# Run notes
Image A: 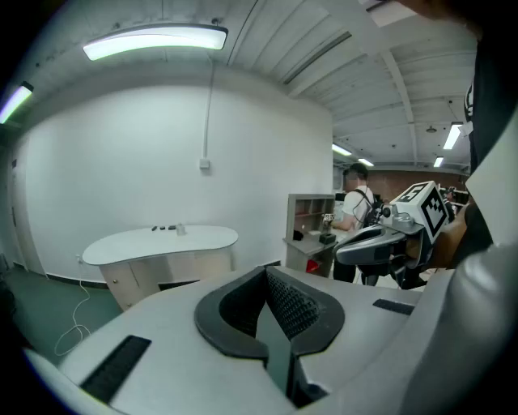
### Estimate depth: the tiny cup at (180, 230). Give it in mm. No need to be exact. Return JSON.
{"value_mm": 843}

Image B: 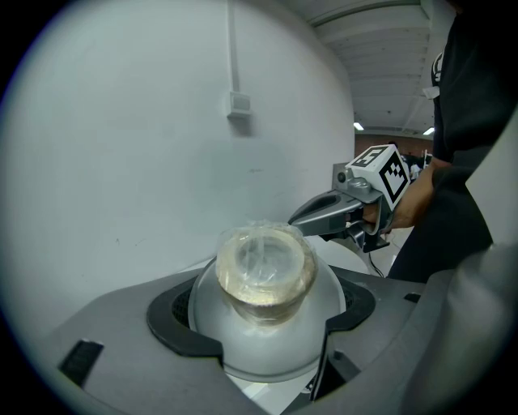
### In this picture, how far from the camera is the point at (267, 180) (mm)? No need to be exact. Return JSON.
{"value_mm": 593}

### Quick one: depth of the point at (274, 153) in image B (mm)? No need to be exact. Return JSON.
{"value_mm": 579}

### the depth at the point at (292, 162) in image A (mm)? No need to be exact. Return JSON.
{"value_mm": 1528}

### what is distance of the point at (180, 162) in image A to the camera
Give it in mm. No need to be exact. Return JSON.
{"value_mm": 985}

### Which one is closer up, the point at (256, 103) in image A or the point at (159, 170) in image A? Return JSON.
{"value": "point at (159, 170) in image A"}

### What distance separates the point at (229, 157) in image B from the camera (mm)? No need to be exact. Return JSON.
{"value_mm": 447}

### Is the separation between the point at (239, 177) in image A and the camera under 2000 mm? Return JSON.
{"value": true}

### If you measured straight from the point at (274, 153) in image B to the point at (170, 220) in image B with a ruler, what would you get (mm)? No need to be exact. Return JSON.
{"value_mm": 535}

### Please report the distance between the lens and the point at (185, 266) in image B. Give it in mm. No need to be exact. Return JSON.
{"value_mm": 430}

